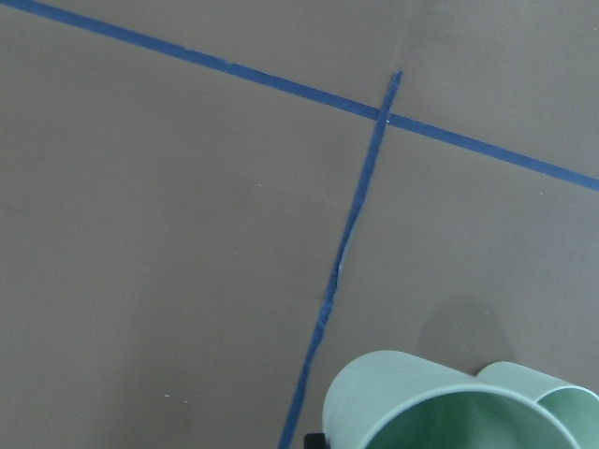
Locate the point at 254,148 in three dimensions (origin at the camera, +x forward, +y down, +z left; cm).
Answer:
(35.1, -6.3, 3.7)

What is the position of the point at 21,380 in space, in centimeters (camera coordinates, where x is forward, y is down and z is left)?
(33.6, 12.0, 21.6)

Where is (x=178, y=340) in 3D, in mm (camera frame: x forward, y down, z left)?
(349, 92, 97)

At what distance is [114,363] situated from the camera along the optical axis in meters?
0.343

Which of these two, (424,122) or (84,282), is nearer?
(84,282)

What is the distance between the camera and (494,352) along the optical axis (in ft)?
1.249

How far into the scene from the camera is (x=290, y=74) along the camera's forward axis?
13.88 inches

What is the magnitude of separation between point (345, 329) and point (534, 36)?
0.988ft

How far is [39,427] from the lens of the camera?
338 millimetres

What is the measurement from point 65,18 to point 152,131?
10.7 cm

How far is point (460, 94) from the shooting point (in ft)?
1.213

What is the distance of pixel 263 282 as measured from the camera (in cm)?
35.5

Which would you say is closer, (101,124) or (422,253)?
(101,124)

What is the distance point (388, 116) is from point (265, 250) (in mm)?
152

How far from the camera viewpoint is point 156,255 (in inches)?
13.58

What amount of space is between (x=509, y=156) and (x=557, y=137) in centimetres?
4.8

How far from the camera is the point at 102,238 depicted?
0.340 metres

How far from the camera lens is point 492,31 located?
0.371 meters

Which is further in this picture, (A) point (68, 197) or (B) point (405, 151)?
(B) point (405, 151)

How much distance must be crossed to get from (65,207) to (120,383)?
0.476 ft

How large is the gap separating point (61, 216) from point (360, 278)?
0.797ft
